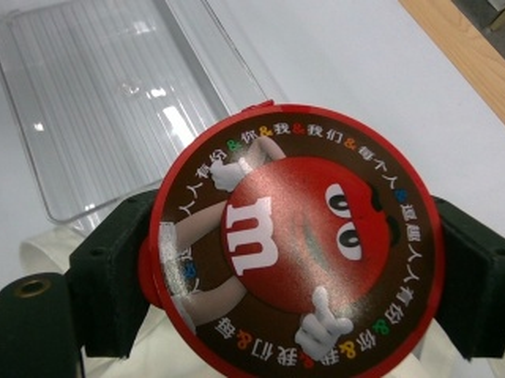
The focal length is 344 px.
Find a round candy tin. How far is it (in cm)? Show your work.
Pixel: (295, 240)
Edge pixels: (147, 240), (441, 240)
Span in the image = 441 − 147 = 294 px
Real span ≈ 6.8 cm
Depth = focal length × real span ÷ span in the image = 344 × 6.8 ÷ 294 = 8.0 cm
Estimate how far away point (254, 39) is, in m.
0.356
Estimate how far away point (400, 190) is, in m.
0.083
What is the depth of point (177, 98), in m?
0.318
